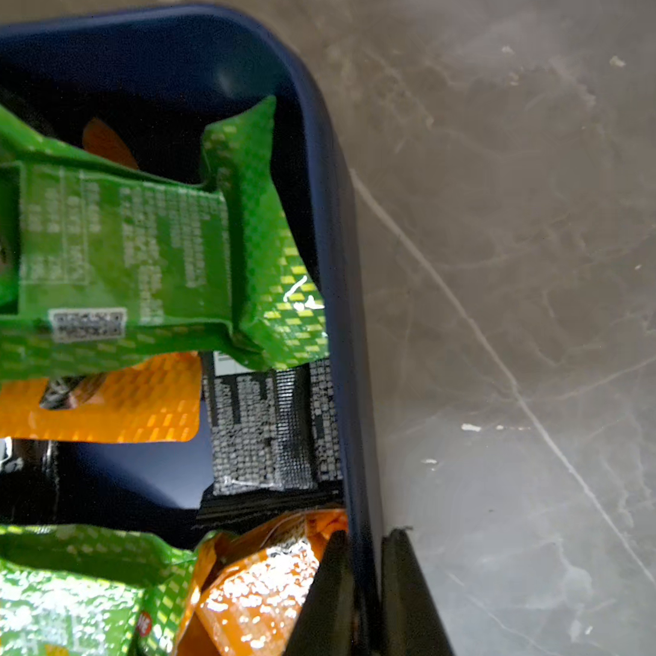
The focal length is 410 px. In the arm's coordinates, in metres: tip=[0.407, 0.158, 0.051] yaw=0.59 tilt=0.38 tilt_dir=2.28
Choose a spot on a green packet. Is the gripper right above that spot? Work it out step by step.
Green packet: pixel (150, 266)
Going straight down, the gripper lands at: (362, 464)
Gap right in the image ≈ -0.048 m
Gap up in the image ≈ 0.061 m
Image right, in the arm's axes = (cos(yaw), sin(yaw)) = (cos(0.59), sin(0.59)) = (0.831, 0.556)
Image up, in the arm's axes = (-sin(yaw), cos(yaw)) = (-0.556, 0.831)
Move = gap right × image right + gap up × image up = -0.048 × (0.831, 0.556) + 0.061 × (-0.556, 0.831) = (-0.074, 0.024) m
Target = tip + move = (0.407, 0.158) + (-0.074, 0.024) = (0.333, 0.182) m
Length of the move = √((-0.074)² + 0.024²) = 0.078 m
Lined up (within 0.02 m)? 0.078 ≥ 0.02, so no
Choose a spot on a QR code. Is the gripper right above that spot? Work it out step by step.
QR code: pixel (77, 324)
Going straight down, the gripper lands at: (362, 464)
Gap right in the image ≈ -0.061 m
Gap up in the image ≈ 0.049 m
Image right, in the arm's axes = (cos(yaw), sin(yaw)) = (cos(0.59), sin(0.59)) = (0.831, 0.556)
Image up, in the arm's axes = (-sin(yaw), cos(yaw)) = (-0.556, 0.831)
Move = gap right × image right + gap up × image up = -0.061 × (0.831, 0.556) + 0.049 × (-0.556, 0.831) = (-0.078, 0.007) m
Target = tip + move = (0.407, 0.158) + (-0.078, 0.007) = (0.329, 0.165) m
Length of the move = √((-0.078)² + 0.007²) = 0.078 m
Lined up (within 0.02 m)? 0.078 ≥ 0.02, so no
